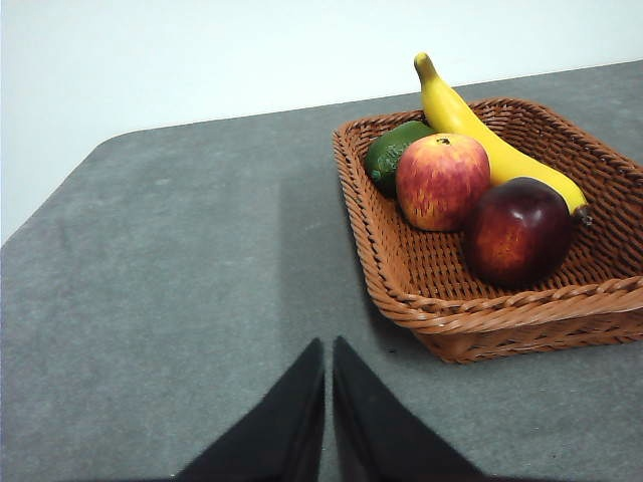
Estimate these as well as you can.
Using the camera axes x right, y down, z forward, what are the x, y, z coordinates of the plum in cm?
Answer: [10.8, -0.6, 26.4]
